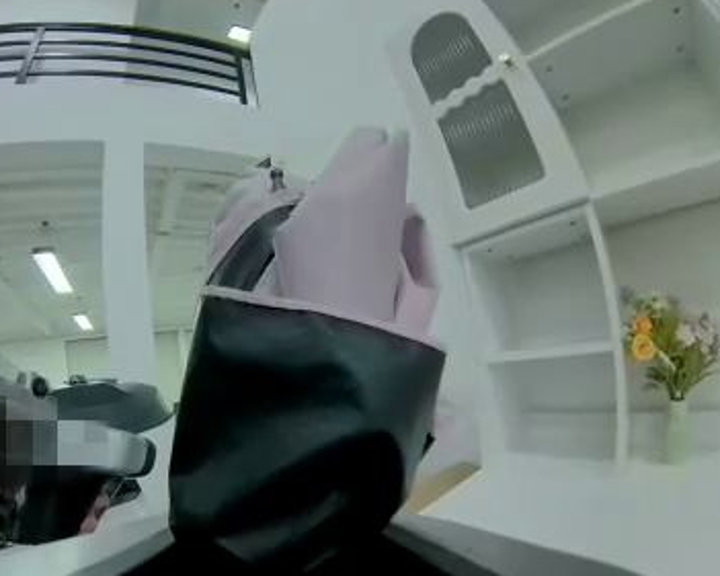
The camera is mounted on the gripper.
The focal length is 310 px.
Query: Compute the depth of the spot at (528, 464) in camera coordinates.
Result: roughly 631 mm
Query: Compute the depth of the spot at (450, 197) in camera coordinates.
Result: roughly 765 mm
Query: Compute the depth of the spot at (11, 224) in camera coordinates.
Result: roughly 1614 mm
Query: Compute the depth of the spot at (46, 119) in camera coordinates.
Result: roughly 1072 mm
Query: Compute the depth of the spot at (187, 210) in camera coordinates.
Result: roughly 2536 mm
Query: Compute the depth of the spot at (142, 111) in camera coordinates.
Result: roughly 1462 mm
